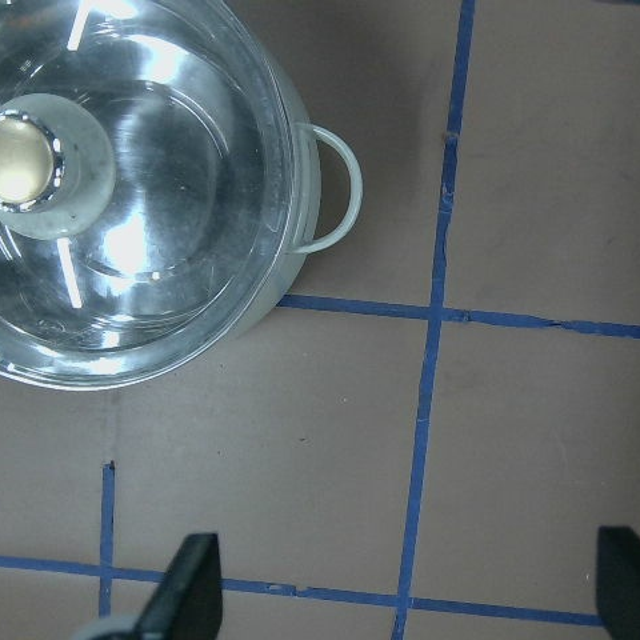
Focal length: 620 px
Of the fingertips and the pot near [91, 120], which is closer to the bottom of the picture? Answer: The fingertips are nearer the bottom of the picture than the pot near [91, 120].
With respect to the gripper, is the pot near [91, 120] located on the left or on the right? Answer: Pretty sure it's left.
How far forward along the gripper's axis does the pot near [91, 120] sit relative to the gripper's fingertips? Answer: The pot near [91, 120]: 157 millimeters.
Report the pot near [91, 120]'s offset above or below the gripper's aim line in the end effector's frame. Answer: It's 138 millimeters up in the gripper's frame.
